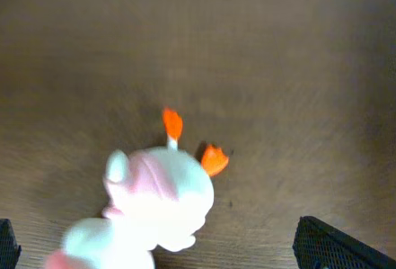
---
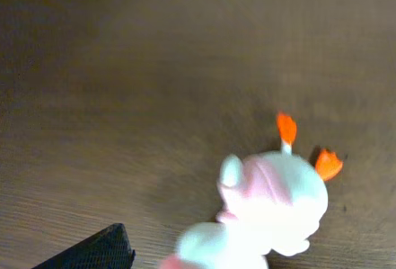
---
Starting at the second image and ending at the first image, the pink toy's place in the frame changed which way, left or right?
left

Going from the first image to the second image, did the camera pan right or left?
left

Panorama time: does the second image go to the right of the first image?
no

